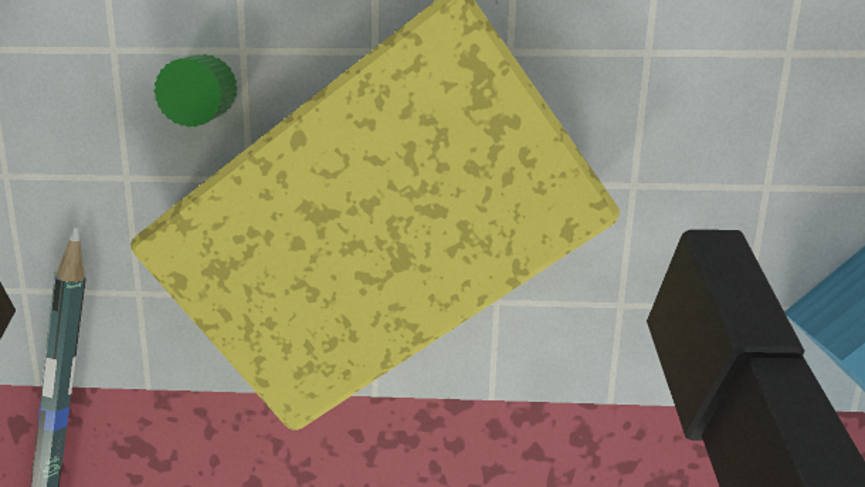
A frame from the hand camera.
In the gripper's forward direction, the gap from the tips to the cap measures 2.8 inches.
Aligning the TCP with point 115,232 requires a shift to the left.
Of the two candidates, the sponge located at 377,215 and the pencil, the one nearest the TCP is the sponge.
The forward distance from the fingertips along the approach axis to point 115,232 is 2.7 inches.
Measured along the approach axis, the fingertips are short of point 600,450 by 1.4 inches.
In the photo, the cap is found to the left of the gripper.
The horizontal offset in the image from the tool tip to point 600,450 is 2.9 inches right.
